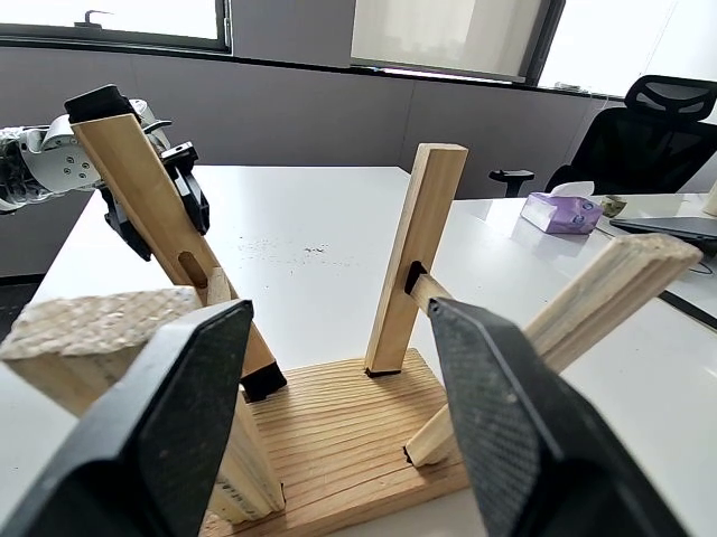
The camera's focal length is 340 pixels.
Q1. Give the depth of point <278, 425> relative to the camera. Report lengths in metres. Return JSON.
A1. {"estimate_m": 0.270}

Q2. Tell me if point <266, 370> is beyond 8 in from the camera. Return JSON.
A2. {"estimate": true}

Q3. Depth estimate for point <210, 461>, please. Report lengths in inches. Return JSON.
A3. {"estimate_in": 2.9}

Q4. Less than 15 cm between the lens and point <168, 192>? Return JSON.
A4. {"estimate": false}

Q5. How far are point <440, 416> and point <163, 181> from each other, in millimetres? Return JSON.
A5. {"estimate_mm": 230}

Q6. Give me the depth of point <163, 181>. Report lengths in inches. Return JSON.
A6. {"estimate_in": 8.5}

